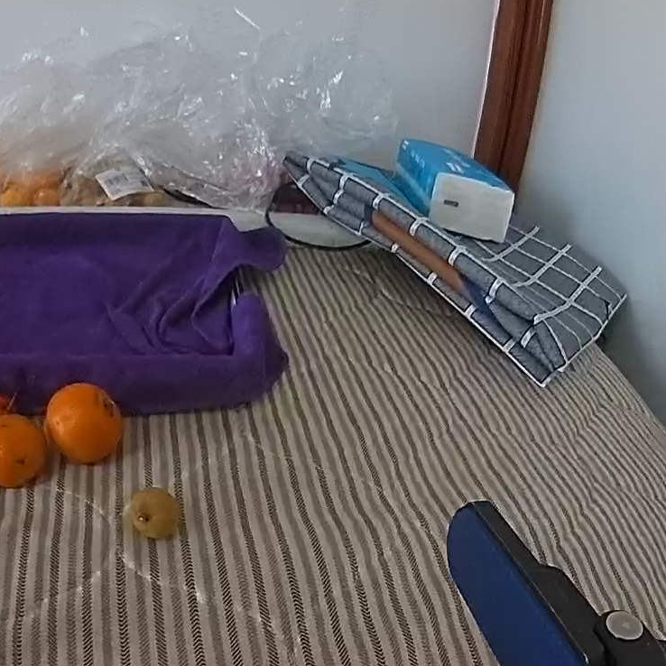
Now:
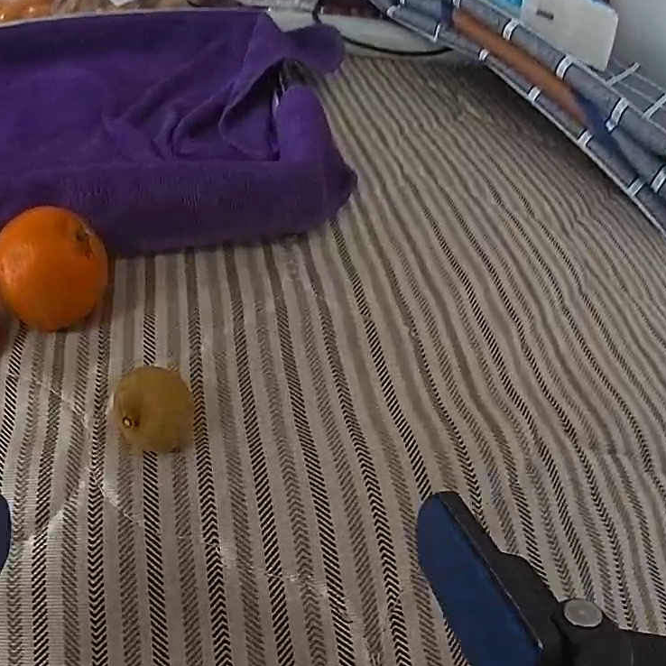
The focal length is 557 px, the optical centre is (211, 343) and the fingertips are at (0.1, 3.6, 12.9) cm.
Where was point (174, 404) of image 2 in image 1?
[168, 508]
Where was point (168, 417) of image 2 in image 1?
[165, 516]
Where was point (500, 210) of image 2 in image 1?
[393, 376]
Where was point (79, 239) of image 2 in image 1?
[106, 406]
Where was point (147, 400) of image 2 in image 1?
[152, 506]
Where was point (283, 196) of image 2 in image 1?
[235, 378]
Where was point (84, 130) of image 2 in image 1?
[92, 315]
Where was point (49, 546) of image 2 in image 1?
[91, 593]
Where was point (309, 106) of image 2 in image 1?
[257, 308]
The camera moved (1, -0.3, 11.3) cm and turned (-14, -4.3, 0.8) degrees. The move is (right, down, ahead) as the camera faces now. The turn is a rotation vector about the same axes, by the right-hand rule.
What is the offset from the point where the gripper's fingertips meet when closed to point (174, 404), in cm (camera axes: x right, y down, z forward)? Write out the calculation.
Match in image 1: (168, 508)
Lens distortion: too large to triangulate
Depth ≈ 15.9 cm
Right of the camera = (x - centre x) * depth / focal length = (174 - 211) * 15.9 / 557 = -1.1 cm
Down from the camera = (y - centre y) * depth / focal length = (404 - 343) * 15.9 / 557 = 1.7 cm
Offset = (right, down, depth) - fingertips = (-1.1, 1.7, 15.9) - (0.1, 3.6, 12.9) = (-1.2, -1.9, 3.0) cm
Between the fingers? no
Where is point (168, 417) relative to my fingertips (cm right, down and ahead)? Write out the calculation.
Match in image 1: (165, 516)
Lens distortion: too large to triangulate
Depth ≈ 15.7 cm
Right of the camera = (x - centre x) * depth / focal length = (168 - 211) * 15.7 / 557 = -1.2 cm
Down from the camera = (y - centre y) * depth / focal length = (417 - 343) * 15.7 / 557 = 2.1 cm
Offset = (right, down, depth) - fingertips = (-1.2, 2.1, 15.7) - (0.1, 3.6, 12.9) = (-1.3, -1.5, 2.8) cm
Between the fingers? no
